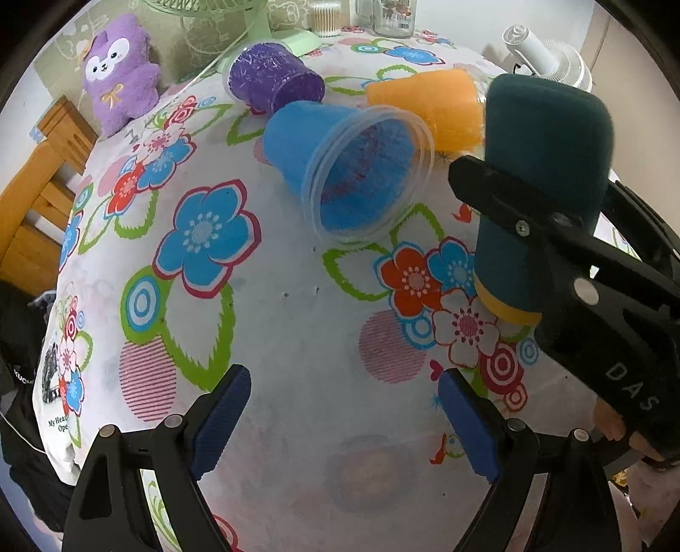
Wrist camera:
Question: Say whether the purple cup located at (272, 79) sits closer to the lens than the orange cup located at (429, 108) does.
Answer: nope

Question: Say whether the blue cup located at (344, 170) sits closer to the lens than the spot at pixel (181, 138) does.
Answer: yep

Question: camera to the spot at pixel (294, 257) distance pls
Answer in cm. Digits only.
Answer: 15.1

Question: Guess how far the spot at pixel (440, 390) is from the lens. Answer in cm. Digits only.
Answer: 11.1

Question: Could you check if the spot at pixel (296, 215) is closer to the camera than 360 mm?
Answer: yep

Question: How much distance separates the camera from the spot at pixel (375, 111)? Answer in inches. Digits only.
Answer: 3.4

